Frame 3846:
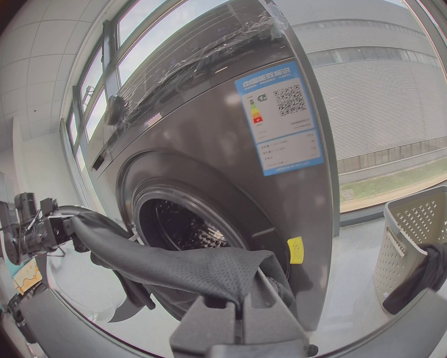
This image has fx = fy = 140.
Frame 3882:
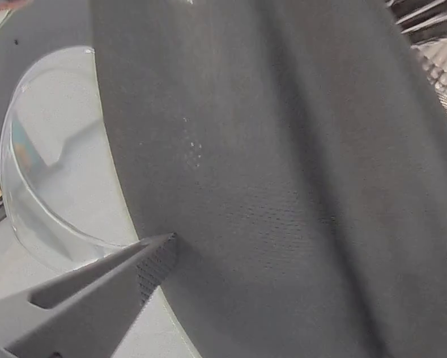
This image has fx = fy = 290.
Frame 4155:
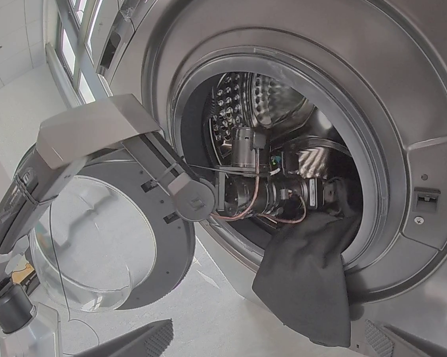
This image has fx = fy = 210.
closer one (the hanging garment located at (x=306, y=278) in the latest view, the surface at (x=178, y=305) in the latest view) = The hanging garment located at (x=306, y=278) in the latest view
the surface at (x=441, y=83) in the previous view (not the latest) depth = 421 millimetres
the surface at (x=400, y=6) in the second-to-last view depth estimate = 384 millimetres
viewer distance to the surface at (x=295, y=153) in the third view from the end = 128 millimetres
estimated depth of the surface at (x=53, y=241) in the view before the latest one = 449 millimetres
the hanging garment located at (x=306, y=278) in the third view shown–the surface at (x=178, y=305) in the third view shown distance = 678 millimetres
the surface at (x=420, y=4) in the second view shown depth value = 343 millimetres
